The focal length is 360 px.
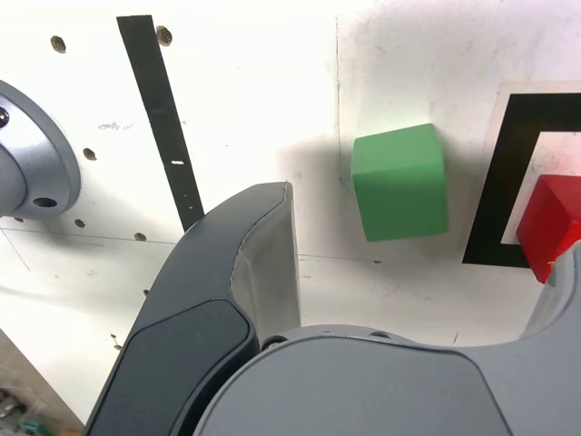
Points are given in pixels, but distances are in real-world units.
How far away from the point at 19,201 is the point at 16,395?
126.55 inches

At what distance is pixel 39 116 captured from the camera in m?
0.216

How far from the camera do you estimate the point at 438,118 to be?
17.6 centimetres

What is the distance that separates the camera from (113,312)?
0.343m

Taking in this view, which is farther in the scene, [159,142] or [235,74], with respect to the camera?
[159,142]

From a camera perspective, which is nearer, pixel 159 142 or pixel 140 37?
pixel 140 37

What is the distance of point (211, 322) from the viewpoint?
0.071 metres

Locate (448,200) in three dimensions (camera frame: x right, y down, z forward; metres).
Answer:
(0.092, -0.010, 0.201)

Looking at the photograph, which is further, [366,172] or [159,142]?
[159,142]

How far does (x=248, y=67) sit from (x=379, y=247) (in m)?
0.135

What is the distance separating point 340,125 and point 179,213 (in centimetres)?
12.8

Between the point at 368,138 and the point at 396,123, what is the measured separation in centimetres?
1.6

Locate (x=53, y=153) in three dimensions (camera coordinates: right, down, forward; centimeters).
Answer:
(-15.0, -4.2, 22.5)

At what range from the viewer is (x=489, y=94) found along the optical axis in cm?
16.5

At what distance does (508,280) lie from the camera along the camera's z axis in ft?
0.739

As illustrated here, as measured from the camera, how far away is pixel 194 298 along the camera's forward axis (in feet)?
0.251

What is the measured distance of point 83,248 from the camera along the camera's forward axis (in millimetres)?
293
